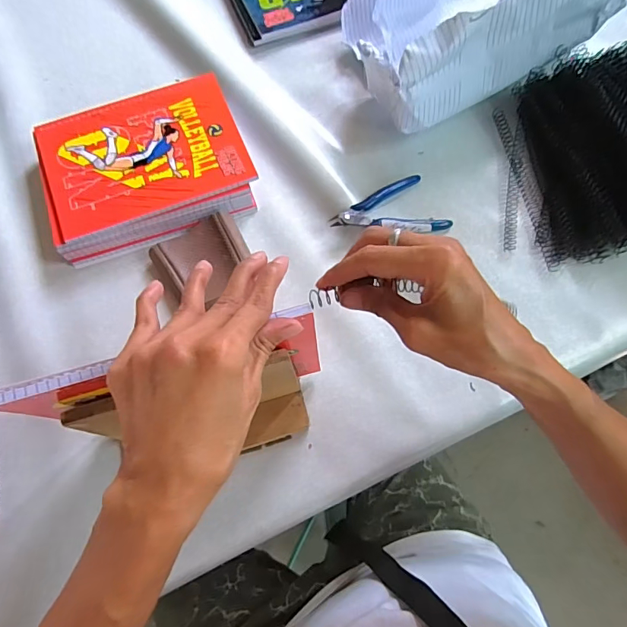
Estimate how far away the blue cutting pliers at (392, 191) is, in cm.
45.5
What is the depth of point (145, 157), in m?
0.446
